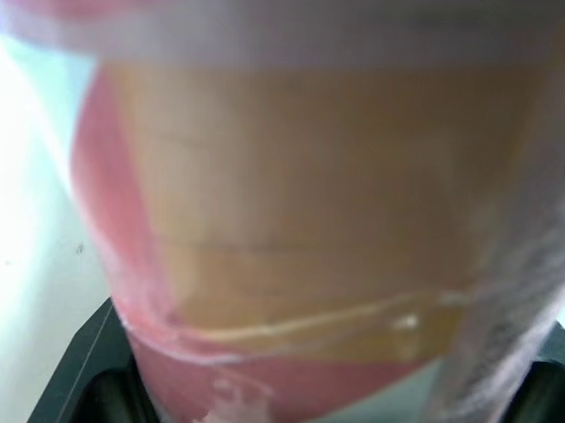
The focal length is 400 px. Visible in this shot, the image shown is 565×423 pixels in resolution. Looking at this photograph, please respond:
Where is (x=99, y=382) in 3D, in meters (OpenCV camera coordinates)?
(-0.030, 0.028, 0.063)

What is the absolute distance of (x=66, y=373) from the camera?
61 mm

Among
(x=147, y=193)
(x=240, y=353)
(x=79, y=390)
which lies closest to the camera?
(x=79, y=390)

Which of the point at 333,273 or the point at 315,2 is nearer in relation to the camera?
the point at 333,273

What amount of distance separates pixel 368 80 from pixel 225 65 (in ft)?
0.12

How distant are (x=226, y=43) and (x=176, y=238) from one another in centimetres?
5.1

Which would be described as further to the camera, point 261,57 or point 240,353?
point 261,57

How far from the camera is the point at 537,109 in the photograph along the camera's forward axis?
117mm

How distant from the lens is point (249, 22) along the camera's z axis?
0.327 ft

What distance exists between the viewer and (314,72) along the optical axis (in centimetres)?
10.0

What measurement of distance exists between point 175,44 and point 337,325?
8.3cm

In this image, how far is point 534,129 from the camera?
11.8 cm

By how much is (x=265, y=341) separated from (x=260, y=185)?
0.110 feet

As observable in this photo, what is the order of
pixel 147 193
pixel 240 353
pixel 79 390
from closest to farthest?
pixel 79 390 → pixel 240 353 → pixel 147 193

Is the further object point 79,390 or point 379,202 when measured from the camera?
point 379,202

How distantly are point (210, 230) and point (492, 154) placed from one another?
3.23 inches

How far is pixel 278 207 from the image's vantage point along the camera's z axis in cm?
7.7

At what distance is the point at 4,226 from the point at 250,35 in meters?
0.12

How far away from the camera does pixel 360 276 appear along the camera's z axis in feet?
0.28

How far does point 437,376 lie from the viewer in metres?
0.08

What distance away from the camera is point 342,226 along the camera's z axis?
0.299 ft

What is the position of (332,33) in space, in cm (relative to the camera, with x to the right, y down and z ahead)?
(1.3, -4.6, 10.0)

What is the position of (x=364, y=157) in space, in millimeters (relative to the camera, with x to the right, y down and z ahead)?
(20, -13, 98)
